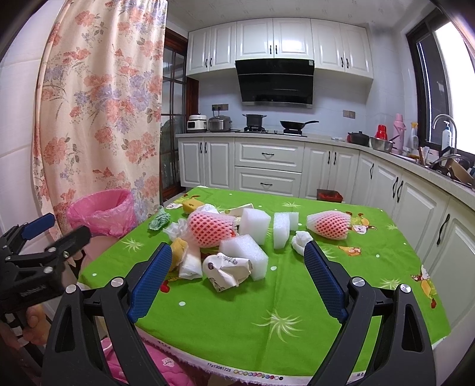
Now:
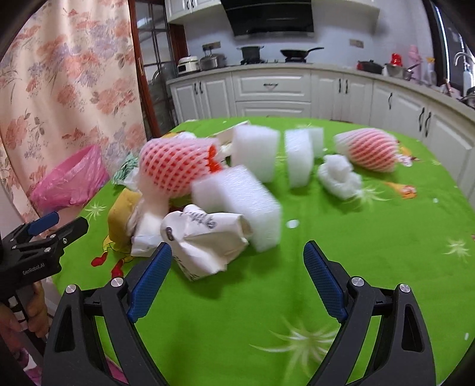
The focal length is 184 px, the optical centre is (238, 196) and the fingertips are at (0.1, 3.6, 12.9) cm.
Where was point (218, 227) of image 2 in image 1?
[238, 264]
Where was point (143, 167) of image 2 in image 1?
[191, 227]
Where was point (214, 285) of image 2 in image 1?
[230, 294]
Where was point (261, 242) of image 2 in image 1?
[256, 275]
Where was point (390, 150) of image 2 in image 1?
[342, 225]
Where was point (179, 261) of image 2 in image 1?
[214, 280]
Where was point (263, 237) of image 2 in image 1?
[257, 272]
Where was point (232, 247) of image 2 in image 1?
[242, 275]
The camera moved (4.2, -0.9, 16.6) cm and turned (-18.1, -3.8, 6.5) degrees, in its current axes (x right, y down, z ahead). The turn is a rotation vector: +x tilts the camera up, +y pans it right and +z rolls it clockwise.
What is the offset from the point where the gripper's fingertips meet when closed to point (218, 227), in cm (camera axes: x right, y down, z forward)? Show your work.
Match in image 1: (238, 264)
Lens distortion: small
Corrected for the turn = (238, 264) rotated by (18.1, 3.8, -6.5) degrees = (254, 202)
Disparity in x = 254 − 218 = 36 px
Pixels from centre = 254 − 238 = 16 px
Depth = (focal length × move right − pixels from centre × move ahead) ÷ disparity = (184 × 4.2 − 16 × 16.6) ÷ 36 = (772.8 − 265.6) ÷ 36 = 507.2 ÷ 36 = 14.1 cm
Right of the camera = (x − centre x) × depth ÷ focal length = (218 − 238) × 14.1 ÷ 184 = -1.5 cm
Down from the camera = (y − centre y) × depth ÷ focal length = (227 − 196) × 14.1 ÷ 184 = 2.4 cm
From the fingertips = (right, down, depth) − fingertips = (-1.5, 2.4, 14.1) − (0.1, 3.6, 12.9) = (-1.6, -1.2, 1.2) cm
Between the fingers? maybe
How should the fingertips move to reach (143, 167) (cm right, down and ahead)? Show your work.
Match in image 1: (191, 227)
Lens distortion: too large to triangulate
Depth by eye ≈ 19.4 cm
Right of the camera ≈ -11.3 cm
Down from the camera ≈ -3.4 cm
From the fingertips = (right, down, depth) − fingertips = (-11.3, -3.4, 19.4) − (0.1, 3.6, 12.9) = (-11.4, -7.0, 6.5) cm
Between the fingers? no
